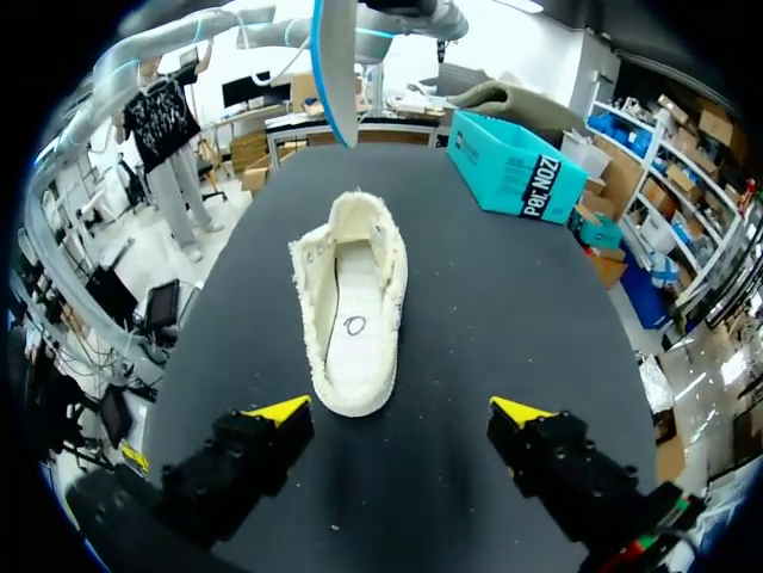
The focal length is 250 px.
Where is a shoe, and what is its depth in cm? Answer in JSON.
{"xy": [353, 310], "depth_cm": 27.3}
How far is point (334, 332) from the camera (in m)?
0.257
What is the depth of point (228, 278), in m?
0.305
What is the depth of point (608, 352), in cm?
27.5
